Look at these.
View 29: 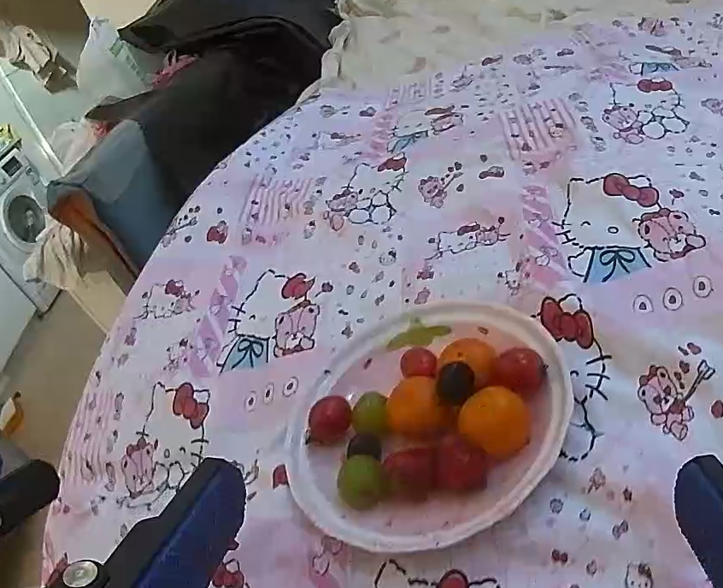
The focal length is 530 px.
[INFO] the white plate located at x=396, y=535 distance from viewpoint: 11.2 in
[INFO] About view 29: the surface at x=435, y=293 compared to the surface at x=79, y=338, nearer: the surface at x=435, y=293
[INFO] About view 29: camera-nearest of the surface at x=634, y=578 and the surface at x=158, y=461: the surface at x=634, y=578
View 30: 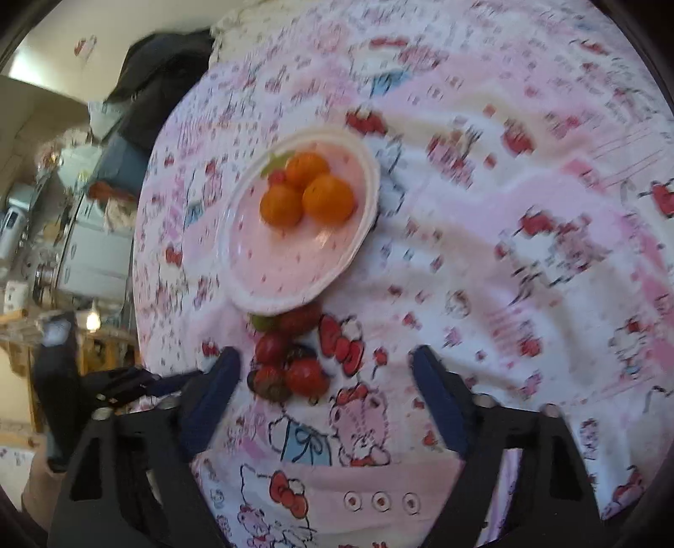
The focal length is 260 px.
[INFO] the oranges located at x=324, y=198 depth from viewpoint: 7.8 in
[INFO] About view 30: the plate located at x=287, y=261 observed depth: 9.8 in
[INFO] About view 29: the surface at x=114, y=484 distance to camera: 17.1 in
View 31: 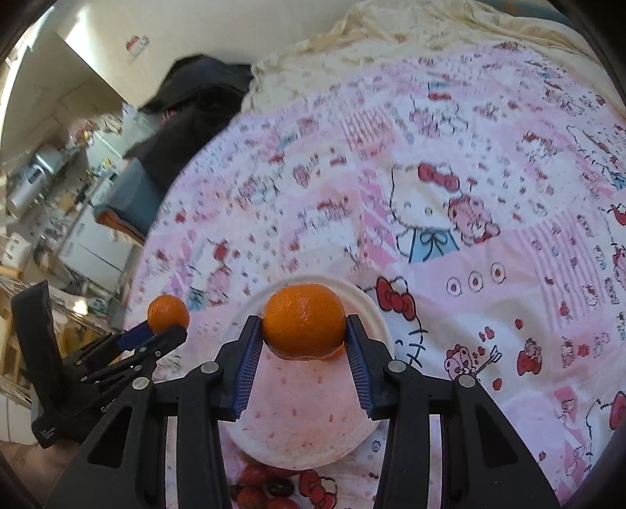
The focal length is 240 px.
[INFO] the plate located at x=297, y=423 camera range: 7.7 in
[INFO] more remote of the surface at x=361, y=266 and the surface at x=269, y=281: the surface at x=269, y=281
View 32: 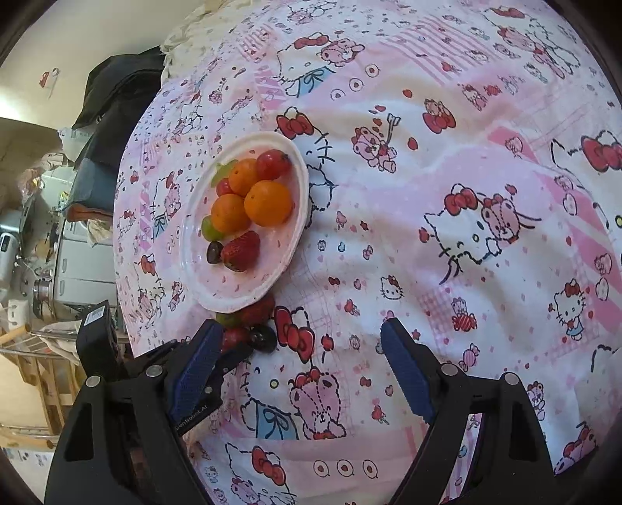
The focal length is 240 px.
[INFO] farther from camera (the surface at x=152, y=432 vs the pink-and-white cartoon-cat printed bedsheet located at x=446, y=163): the pink-and-white cartoon-cat printed bedsheet located at x=446, y=163
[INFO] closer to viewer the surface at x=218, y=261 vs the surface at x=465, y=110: the surface at x=465, y=110
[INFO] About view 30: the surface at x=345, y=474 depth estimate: 5.8 in
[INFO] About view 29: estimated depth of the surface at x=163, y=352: 19.7 in
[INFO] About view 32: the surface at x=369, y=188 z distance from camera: 6.7 in
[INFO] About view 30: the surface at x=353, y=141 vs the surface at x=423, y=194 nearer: the surface at x=423, y=194
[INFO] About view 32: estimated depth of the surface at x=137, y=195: 16.2 in
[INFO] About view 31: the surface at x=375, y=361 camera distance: 3.1 in
